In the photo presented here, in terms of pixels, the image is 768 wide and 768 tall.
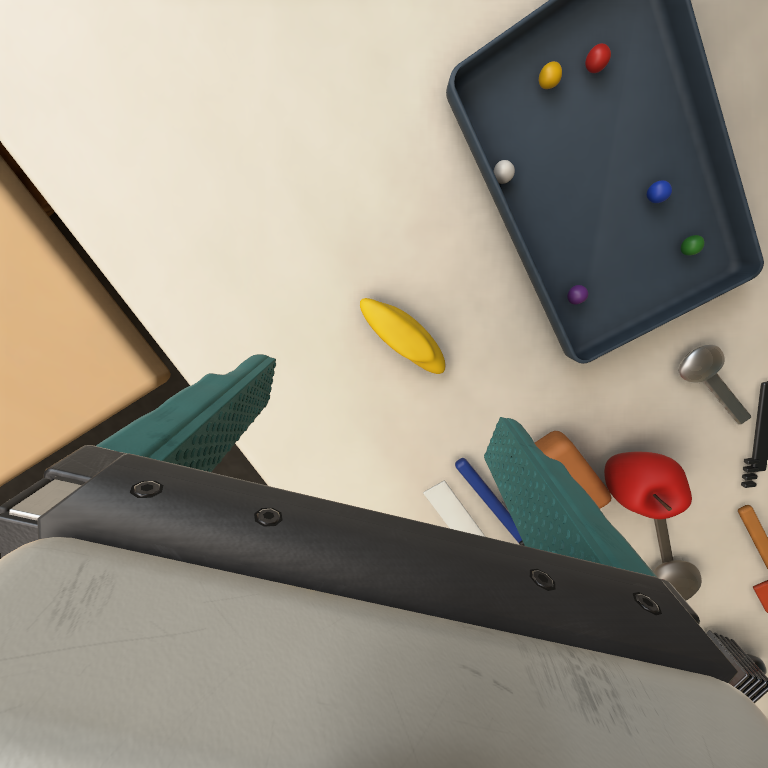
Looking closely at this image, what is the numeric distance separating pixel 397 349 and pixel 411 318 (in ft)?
0.090

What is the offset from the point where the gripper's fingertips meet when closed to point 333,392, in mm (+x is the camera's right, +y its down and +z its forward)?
(-44, -5, 139)

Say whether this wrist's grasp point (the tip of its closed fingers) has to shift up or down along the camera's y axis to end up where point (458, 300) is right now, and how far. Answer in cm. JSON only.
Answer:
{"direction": "up", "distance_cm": 7.9}

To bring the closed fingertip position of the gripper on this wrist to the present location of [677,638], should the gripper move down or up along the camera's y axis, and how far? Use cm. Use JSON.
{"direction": "down", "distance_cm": 3.0}

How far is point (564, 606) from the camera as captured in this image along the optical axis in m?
0.064

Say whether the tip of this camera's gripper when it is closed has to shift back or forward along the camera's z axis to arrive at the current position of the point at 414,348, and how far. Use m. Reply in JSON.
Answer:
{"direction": "forward", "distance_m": 0.102}

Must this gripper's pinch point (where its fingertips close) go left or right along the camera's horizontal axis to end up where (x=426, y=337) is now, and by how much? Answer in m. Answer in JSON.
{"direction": "right", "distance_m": 0.033}

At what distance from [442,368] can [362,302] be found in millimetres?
82

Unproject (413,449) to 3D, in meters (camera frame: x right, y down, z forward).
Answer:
(0.027, 0.059, 0.339)

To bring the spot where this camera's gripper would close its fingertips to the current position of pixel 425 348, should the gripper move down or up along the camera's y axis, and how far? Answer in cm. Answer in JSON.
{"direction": "up", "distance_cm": 4.0}

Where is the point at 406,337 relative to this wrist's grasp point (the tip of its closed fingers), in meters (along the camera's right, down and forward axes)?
(0.017, -0.048, 0.100)

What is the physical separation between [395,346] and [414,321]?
26 mm

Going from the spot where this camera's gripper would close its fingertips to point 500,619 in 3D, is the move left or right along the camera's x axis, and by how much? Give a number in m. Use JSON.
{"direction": "right", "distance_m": 0.018}

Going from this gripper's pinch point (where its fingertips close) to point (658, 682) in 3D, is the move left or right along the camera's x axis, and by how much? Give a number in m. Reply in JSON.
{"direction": "right", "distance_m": 0.039}

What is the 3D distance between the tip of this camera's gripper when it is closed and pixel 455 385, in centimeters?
14.8

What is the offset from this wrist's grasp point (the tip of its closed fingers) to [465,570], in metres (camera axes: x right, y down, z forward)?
(0.014, 0.020, -0.120)

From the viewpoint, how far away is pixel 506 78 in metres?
0.250

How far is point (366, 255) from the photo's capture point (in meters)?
0.289

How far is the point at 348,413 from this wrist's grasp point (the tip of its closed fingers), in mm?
149

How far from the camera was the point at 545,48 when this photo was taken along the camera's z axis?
0.802 feet
